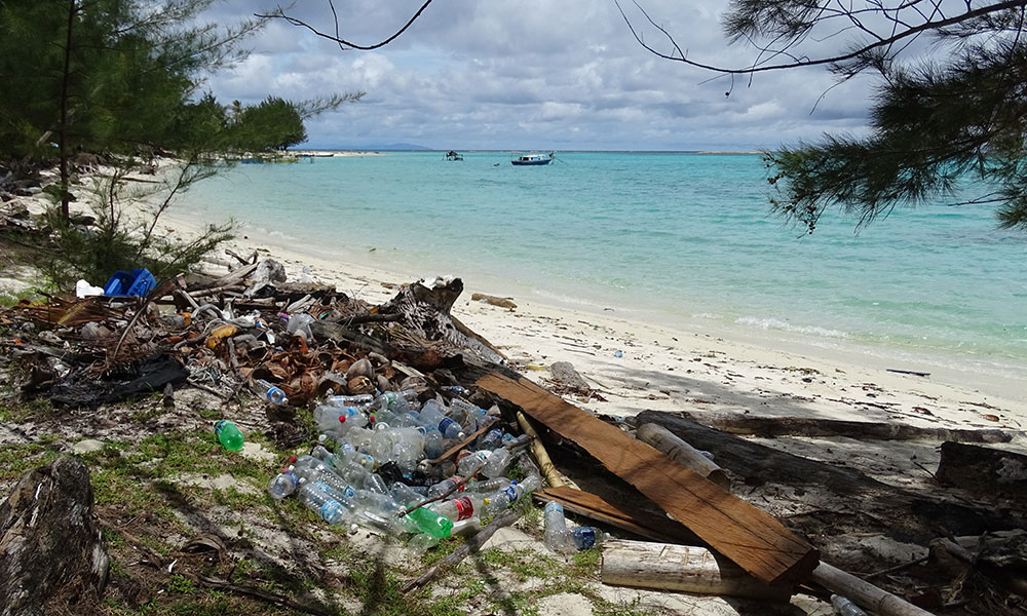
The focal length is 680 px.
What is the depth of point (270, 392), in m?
4.289
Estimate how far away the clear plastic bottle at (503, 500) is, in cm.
337.7
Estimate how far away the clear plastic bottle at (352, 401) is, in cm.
423.8
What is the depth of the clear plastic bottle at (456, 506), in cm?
317.4
